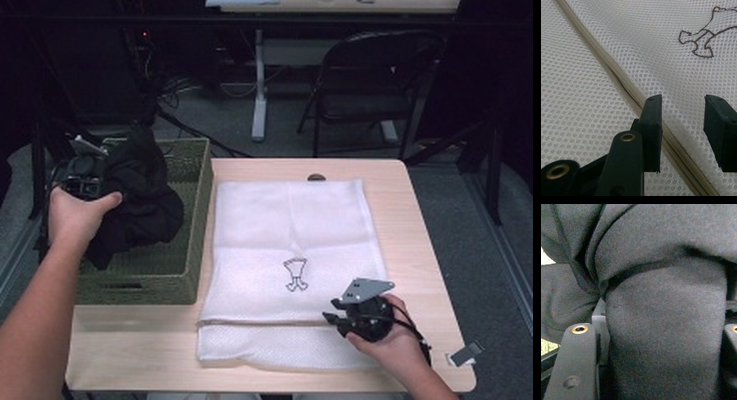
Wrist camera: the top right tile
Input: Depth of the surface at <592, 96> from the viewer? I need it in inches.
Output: 6.1 inches.
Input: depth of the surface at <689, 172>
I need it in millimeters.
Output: 121 millimeters.
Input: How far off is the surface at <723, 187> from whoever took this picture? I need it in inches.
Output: 3.7 inches.
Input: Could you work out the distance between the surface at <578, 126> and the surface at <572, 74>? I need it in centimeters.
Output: 6.1 centimeters.
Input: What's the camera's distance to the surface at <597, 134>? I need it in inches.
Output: 4.8 inches.
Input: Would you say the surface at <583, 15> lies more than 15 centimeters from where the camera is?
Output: Yep.
